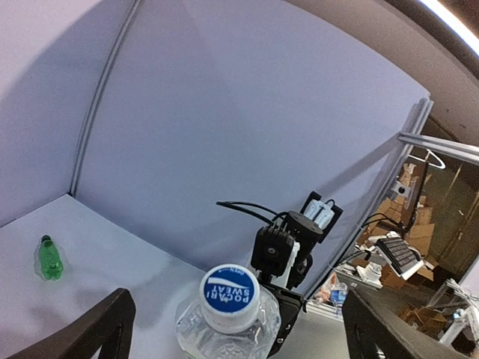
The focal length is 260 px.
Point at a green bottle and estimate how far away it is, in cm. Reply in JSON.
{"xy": [50, 262], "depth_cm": 48.4}
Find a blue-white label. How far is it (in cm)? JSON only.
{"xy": [228, 289], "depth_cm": 11.3}
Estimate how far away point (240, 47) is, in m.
0.729
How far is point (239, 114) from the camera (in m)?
0.779
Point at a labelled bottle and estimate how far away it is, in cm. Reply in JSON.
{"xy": [232, 321], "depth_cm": 10.8}
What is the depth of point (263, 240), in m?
0.230
